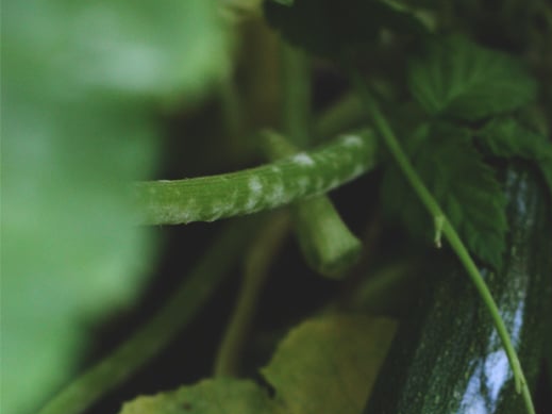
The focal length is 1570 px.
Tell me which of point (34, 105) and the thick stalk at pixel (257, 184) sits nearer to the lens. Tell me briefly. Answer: Point (34, 105) sits closer.
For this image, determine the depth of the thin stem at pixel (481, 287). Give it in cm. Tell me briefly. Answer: I'd estimate 45.4 cm.
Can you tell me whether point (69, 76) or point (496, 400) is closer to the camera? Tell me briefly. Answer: The nearer one is point (69, 76).
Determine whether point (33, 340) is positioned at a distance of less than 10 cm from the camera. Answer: no
